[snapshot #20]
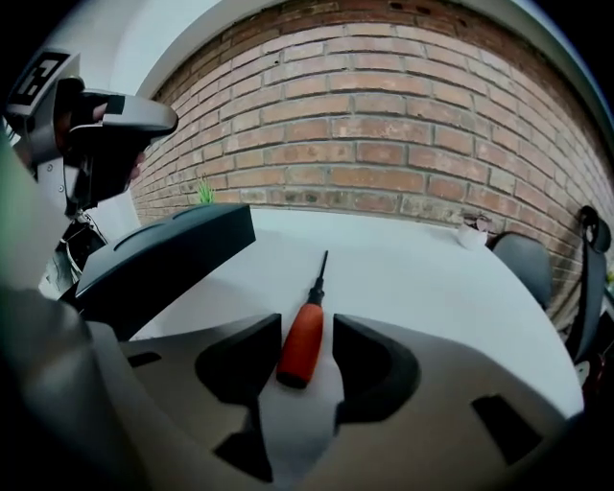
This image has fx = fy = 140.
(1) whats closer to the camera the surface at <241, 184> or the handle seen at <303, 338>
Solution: the handle seen at <303, 338>
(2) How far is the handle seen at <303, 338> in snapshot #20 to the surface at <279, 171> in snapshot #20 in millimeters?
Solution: 393 millimeters
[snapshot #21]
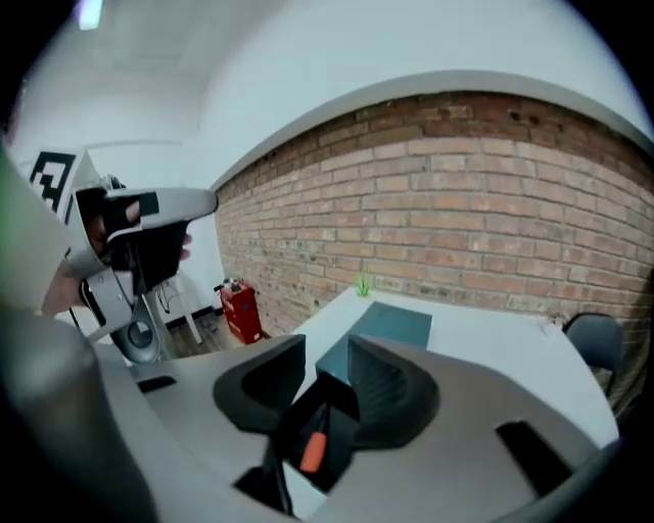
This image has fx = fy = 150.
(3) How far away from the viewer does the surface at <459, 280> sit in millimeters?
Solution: 400 millimeters
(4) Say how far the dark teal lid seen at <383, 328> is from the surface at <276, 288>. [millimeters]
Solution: 843 millimeters
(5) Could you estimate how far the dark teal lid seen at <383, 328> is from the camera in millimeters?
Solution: 275 millimeters
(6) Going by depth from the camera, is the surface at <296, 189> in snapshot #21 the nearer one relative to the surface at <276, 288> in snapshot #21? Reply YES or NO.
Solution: YES
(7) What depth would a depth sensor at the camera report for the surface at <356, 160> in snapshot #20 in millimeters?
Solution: 301 millimeters
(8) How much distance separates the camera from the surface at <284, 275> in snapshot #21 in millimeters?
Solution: 899 millimeters
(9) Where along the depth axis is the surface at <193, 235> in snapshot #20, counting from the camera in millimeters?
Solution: 139 millimeters
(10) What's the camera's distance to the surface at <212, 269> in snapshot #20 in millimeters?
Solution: 172 millimeters
